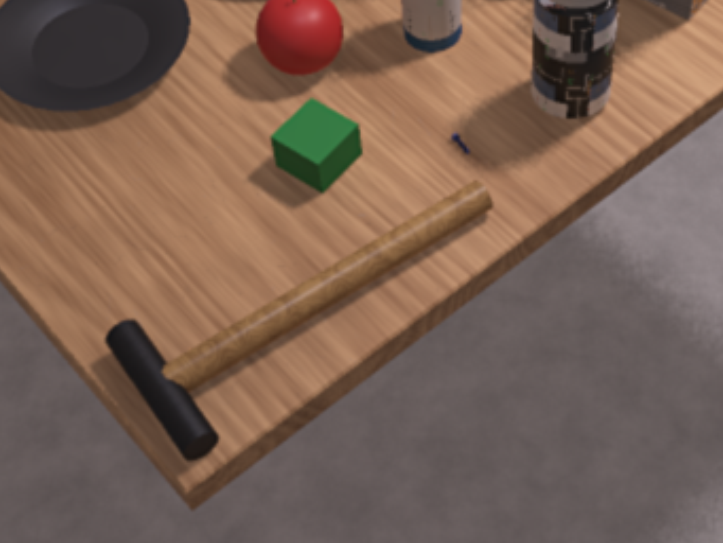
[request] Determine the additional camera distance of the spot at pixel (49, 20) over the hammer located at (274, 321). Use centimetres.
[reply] 21.5 cm.
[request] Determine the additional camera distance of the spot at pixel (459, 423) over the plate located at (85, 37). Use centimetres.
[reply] 76.2 cm.
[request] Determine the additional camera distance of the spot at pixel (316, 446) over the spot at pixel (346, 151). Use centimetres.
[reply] 87.3 cm.
